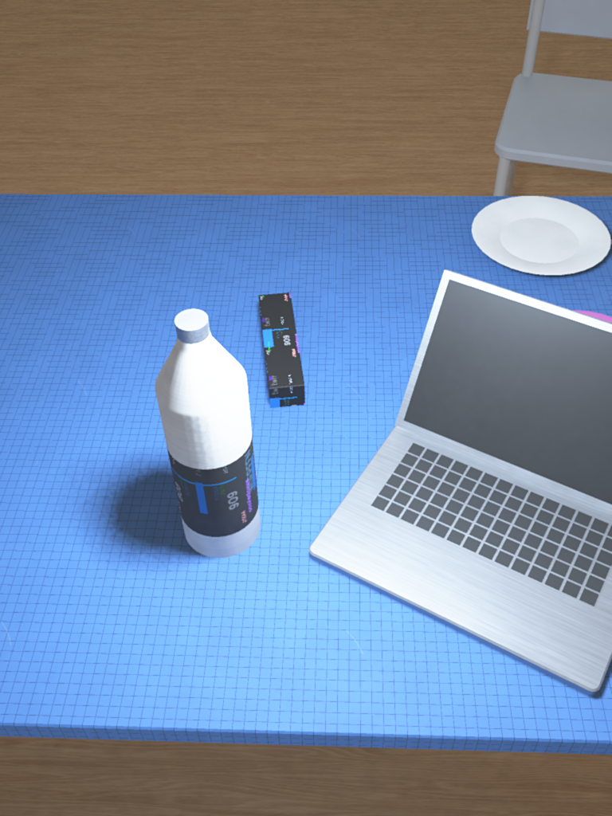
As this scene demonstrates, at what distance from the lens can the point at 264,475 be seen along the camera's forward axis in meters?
1.042

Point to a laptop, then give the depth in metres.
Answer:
(496,484), 1.011 metres

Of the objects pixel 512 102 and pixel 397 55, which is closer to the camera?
pixel 512 102

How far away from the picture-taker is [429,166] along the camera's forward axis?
282.9cm

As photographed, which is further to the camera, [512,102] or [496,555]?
[512,102]

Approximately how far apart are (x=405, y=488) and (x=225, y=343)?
0.359 meters

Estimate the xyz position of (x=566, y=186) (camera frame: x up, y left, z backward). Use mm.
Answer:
(703, -827, -2726)

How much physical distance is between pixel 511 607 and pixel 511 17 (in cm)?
338.0

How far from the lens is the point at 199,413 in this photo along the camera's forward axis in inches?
31.20

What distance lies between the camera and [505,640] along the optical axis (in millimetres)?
871

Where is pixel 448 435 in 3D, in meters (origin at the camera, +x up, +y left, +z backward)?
(-0.034, -0.174, -1.050)

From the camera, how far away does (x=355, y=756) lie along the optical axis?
1490mm

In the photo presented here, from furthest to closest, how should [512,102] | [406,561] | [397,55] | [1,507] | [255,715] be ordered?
[397,55] → [512,102] → [1,507] → [406,561] → [255,715]

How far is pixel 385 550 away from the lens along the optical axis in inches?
37.37

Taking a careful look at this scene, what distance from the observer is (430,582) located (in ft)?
3.018

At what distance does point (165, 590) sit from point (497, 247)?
29.75 inches

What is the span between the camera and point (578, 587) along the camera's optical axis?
2.987 ft

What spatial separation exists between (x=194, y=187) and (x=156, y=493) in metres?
1.929

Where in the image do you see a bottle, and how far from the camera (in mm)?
(209, 440), 819 mm
